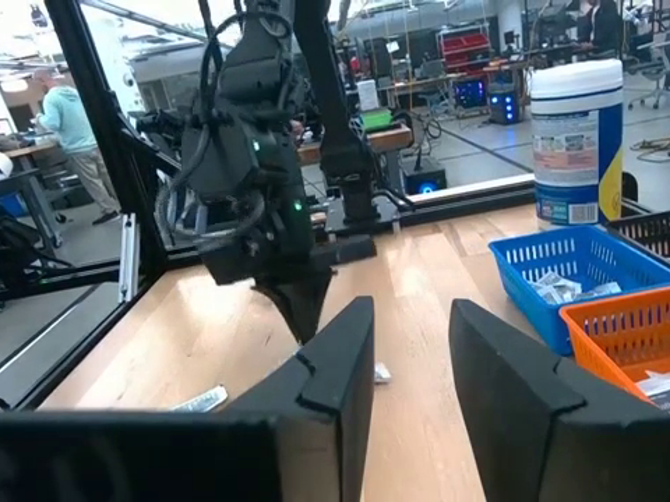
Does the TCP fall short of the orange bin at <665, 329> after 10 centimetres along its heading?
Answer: Yep.
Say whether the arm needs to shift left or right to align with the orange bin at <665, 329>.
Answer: Right, I think.
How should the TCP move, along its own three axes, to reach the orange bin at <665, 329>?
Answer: Move the gripper 22.7 centimetres right, 13.0 centimetres down and 22.3 centimetres forward.
